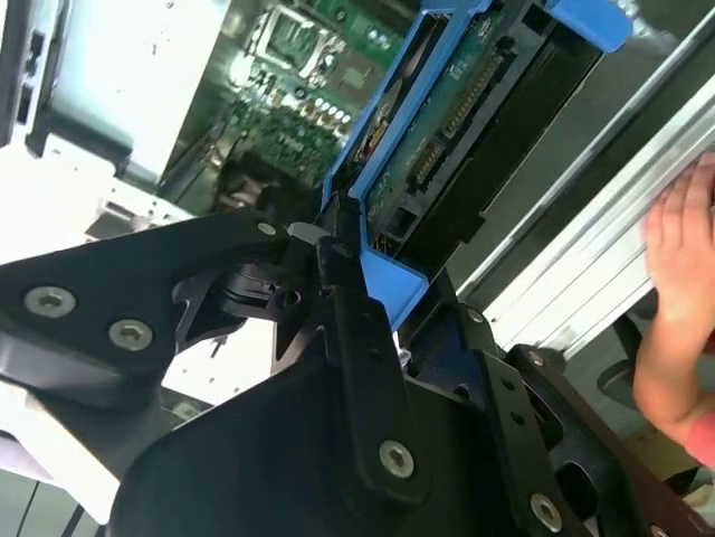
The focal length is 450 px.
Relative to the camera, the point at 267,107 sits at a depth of 41.8 centimetres.
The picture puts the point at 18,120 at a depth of 27.8 centimetres.
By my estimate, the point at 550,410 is 10.5 centimetres from the camera.
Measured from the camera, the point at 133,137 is 29.3 centimetres away.
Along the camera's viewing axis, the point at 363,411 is 6.7 centimetres out.
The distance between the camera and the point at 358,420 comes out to 6.5 centimetres.
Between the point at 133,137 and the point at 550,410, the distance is 29.5 centimetres.
